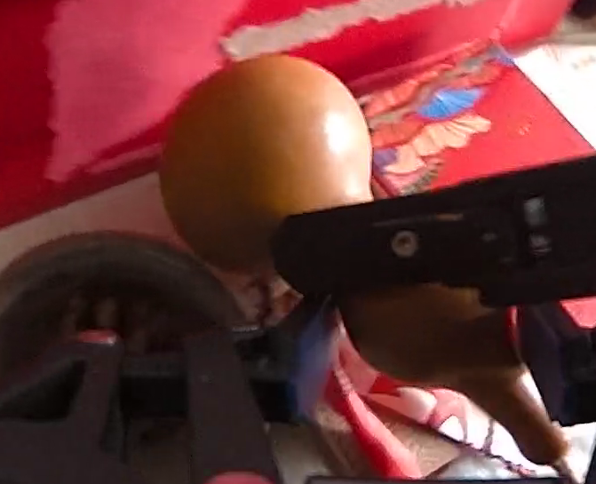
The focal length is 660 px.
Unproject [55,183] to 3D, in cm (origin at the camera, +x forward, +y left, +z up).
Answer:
(23.5, 9.2, 1.9)

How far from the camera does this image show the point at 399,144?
0.755 ft

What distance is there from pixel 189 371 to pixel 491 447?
6.18 inches

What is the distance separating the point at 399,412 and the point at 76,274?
112mm

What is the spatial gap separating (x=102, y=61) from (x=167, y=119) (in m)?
0.045

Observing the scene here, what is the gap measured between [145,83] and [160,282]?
0.064 meters

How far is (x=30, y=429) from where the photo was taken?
74 mm

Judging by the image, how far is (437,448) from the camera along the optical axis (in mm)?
216

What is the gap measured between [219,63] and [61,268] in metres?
0.085

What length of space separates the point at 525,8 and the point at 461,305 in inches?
7.67

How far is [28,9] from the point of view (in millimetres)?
157

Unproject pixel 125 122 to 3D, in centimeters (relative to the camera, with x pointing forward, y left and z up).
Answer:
(22.3, 6.1, 3.9)

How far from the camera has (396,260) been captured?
108 mm

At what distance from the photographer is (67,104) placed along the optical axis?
0.655 ft

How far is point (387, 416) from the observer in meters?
0.216

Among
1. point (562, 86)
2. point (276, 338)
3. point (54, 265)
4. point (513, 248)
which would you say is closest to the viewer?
point (513, 248)

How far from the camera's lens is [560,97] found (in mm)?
302

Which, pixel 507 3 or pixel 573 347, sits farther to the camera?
pixel 507 3

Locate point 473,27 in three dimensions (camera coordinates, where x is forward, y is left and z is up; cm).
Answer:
(26.2, -7.4, 9.1)

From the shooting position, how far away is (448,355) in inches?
5.01

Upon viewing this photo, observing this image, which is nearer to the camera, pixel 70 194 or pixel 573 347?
pixel 573 347

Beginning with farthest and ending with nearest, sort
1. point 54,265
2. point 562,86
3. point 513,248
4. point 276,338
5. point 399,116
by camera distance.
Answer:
point 562,86, point 399,116, point 54,265, point 276,338, point 513,248

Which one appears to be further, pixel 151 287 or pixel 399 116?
pixel 399 116
